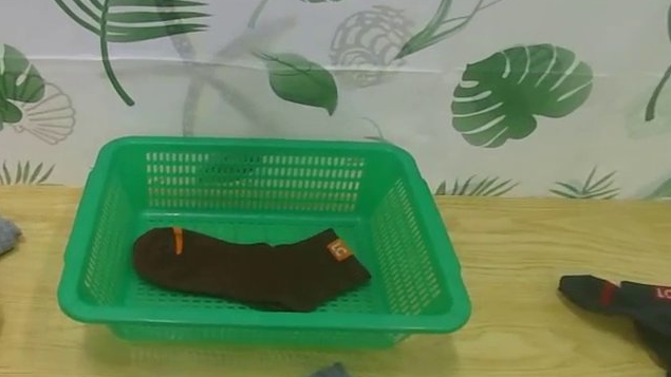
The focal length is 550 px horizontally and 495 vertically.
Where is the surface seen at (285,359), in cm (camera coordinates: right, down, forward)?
(-4.8, 18.5, 53.0)

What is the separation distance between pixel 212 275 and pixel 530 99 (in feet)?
1.341

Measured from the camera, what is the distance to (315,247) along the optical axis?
62.7cm

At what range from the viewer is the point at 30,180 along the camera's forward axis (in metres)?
0.644

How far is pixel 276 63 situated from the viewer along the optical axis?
564mm

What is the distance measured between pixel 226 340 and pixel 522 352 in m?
0.293

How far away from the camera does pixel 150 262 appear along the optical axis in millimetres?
572

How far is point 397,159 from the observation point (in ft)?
2.066

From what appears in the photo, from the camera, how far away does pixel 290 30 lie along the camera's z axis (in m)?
0.541

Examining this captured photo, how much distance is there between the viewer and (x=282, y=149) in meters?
0.624

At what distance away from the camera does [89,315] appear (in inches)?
16.63

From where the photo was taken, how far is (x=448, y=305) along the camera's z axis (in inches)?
19.06

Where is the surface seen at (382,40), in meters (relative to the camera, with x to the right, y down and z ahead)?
(0.044, -0.163, 0.573)

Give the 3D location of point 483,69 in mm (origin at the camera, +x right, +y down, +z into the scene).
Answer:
(150, -138, 624)
